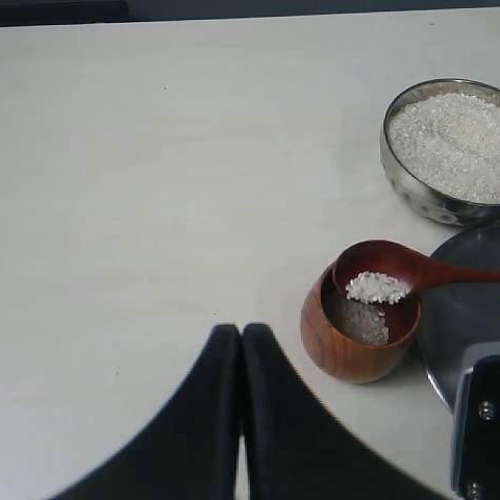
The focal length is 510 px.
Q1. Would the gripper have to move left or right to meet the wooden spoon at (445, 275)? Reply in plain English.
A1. In the photo, the wooden spoon at (445, 275) is found to the right of the gripper.

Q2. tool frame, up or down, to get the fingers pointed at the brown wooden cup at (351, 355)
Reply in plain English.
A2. For pointing at the brown wooden cup at (351, 355), the required vertical shift in the end effector's frame is down.

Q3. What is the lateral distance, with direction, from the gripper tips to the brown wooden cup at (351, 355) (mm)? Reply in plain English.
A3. The side-to-side move that centers the gripper on the brown wooden cup at (351, 355) is 71 mm to the right.

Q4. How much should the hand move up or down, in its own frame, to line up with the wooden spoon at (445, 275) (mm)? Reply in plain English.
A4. The up/down move of the end effector in its own frame that lines it up with the wooden spoon at (445, 275) is 70 mm down.

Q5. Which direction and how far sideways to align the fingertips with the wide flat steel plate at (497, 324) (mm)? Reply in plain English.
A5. With respect to the gripper tips, the lateral displacement of the wide flat steel plate at (497, 324) is 200 mm to the right.

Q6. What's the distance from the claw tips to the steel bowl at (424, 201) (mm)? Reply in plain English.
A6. Right now, the steel bowl at (424, 201) is 330 mm from the gripper tips.

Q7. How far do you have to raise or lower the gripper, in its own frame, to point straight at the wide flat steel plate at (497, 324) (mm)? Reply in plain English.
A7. For the arm to point straight at the wide flat steel plate at (497, 324), its up/down shift in gripper coordinates is 138 mm down.

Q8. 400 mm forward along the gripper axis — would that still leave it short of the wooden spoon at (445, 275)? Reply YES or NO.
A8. NO

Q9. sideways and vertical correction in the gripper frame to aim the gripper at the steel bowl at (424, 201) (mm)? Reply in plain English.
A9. Aligning the claw with the steel bowl at (424, 201) in the gripper's frame takes 149 mm to the right and 53 mm down.

